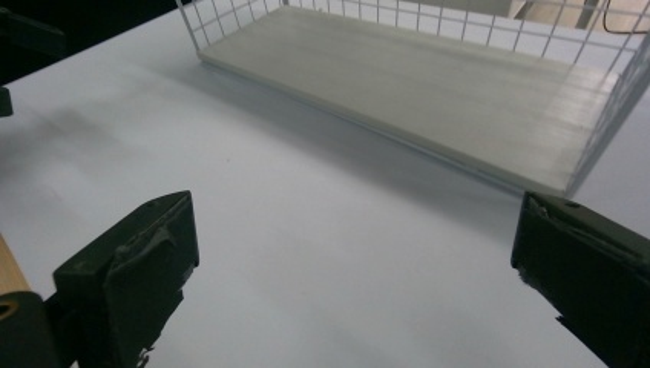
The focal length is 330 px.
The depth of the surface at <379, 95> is 11.3 in.
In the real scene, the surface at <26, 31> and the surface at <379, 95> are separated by 12.2 in, point to point.
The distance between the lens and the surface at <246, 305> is 7.6 in.
